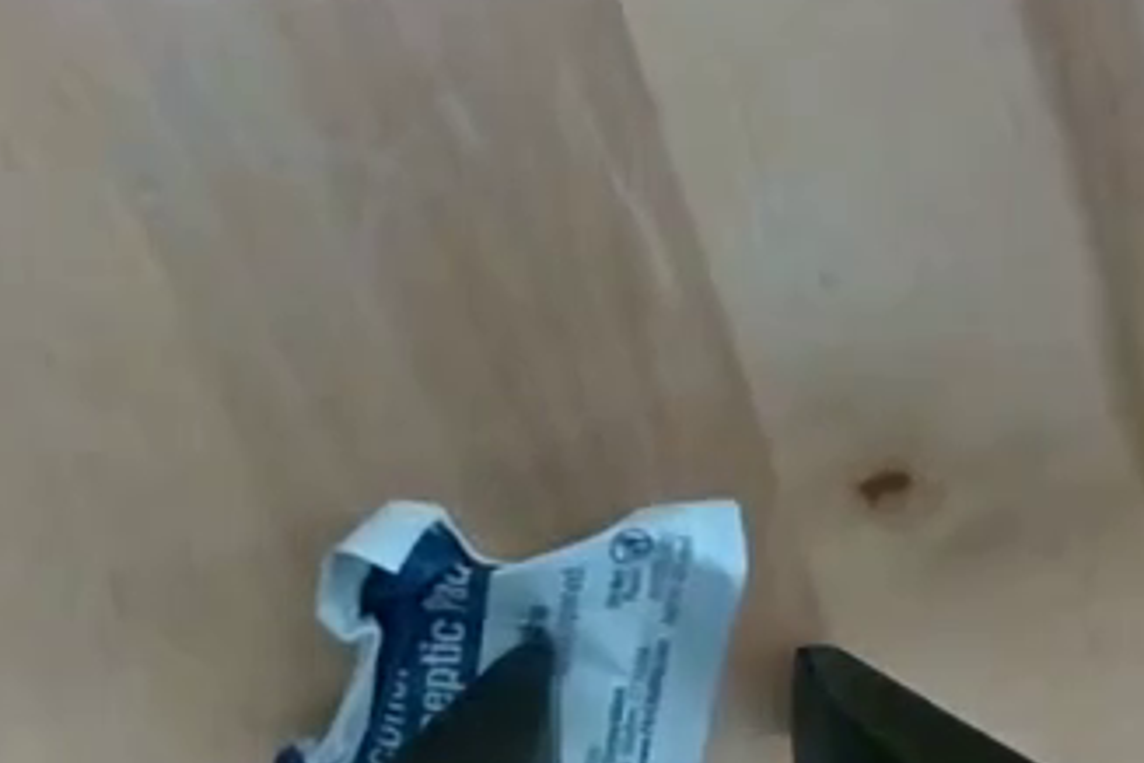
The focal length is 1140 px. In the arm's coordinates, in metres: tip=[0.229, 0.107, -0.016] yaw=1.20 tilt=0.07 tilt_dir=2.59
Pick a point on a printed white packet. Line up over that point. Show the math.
Printed white packet: at (631, 593)
Going straight down, the gripper lands at: (699, 702)
Offset right in the picture ≈ -0.007 m
Offset up in the picture ≈ 0.011 m
Picture right, in the arm's axes = (cos(yaw), sin(yaw)) = (cos(1.20), sin(1.20)) = (0.362, 0.932)
Picture up, in the arm's axes = (-sin(yaw), cos(yaw)) = (-0.932, 0.362)
Move = offset right × picture right + offset up × picture up = -0.007 × (0.362, 0.932) + 0.011 × (-0.932, 0.362) = (-0.013, -0.003) m
Goal = tip + move = (0.229, 0.107) + (-0.013, -0.003) = (0.216, 0.104) m
Distance to move = √((-0.013)² + (-0.003)²) = 0.013 m
Lined up to begin with (within 0.02 m)? 0.013 < 0.02, so yes
